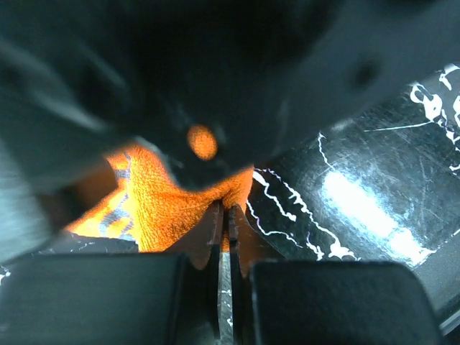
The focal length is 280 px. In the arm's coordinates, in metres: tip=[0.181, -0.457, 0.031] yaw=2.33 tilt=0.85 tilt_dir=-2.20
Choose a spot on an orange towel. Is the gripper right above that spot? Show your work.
Orange towel: pixel (151, 212)
Where the gripper would land: (227, 211)
Error right in the picture: about -0.028 m
Error up in the picture: about 0.003 m
Picture right, in the arm's axes = (cos(yaw), sin(yaw)) = (cos(2.33), sin(2.33)) = (-0.688, 0.725)
Picture up, in the arm's axes = (-sin(yaw), cos(yaw)) = (-0.725, -0.688)
Move = error right * picture right + error up * picture up = -0.028 * (-0.688, 0.725) + 0.003 * (-0.725, -0.688) = (0.017, -0.022) m
Target = tip + move = (0.181, -0.457) + (0.017, -0.022) = (0.198, -0.479) m
Length of the move = sqrt(0.017^2 + (-0.022)^2) = 0.028 m
Lined up (within 0.02 m)? 0.028 >= 0.02, so no
